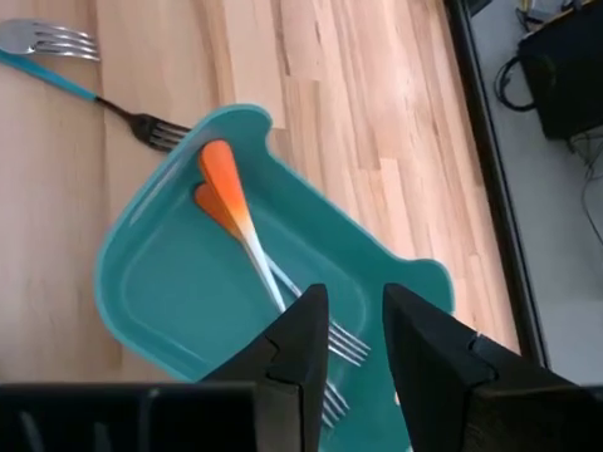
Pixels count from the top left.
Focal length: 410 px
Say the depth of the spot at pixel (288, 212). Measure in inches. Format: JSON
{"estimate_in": 11.8}
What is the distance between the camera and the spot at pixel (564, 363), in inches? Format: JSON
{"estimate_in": 73.5}
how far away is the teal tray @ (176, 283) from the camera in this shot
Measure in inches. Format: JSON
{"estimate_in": 10.3}
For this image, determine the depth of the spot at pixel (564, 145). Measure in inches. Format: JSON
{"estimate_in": 90.7}
